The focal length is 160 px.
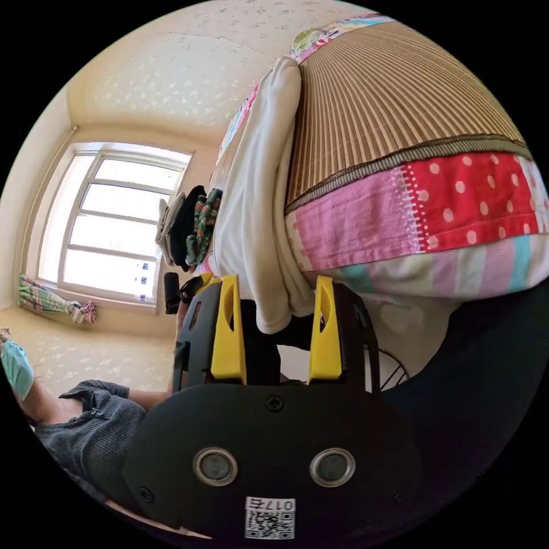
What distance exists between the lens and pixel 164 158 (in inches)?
50.34

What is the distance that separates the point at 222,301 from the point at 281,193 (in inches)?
5.64

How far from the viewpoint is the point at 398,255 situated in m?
0.092

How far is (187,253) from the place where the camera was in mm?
593

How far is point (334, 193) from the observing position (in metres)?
0.117

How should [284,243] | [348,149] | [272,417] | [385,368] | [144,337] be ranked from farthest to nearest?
[144,337] > [385,368] > [284,243] > [348,149] > [272,417]

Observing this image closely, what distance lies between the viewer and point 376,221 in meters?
0.096

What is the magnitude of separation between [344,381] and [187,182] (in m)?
1.953

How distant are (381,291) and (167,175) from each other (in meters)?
2.207

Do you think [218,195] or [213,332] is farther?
[218,195]

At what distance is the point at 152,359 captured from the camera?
0.946 meters

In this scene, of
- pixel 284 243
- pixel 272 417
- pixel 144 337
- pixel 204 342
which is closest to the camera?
pixel 272 417

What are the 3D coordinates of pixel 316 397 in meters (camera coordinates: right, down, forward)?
(0.015, 0.040, 0.045)

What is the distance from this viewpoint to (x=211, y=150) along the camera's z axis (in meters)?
1.425

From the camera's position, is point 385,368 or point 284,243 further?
point 385,368

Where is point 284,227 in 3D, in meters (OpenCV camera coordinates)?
(0.013, -0.059, 0.175)

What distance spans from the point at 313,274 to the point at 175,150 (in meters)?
2.125

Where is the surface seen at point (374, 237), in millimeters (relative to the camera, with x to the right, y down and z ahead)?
(76, -32, 103)

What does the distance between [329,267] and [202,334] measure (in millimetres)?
126

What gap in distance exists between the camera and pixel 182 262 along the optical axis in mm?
653

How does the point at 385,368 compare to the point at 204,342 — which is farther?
the point at 385,368

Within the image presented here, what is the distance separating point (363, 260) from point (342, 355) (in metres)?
0.088

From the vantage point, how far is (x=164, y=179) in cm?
138.6
